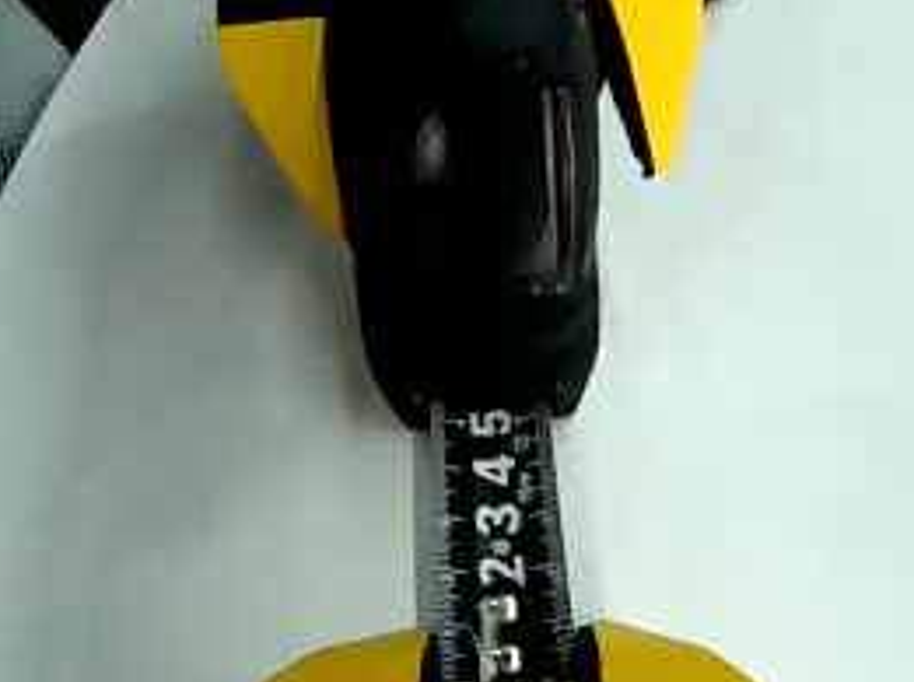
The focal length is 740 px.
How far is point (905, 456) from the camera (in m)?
0.147
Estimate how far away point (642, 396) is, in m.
0.160
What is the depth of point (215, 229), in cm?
19.5
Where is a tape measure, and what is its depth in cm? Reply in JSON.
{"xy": [495, 582], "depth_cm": 12.0}
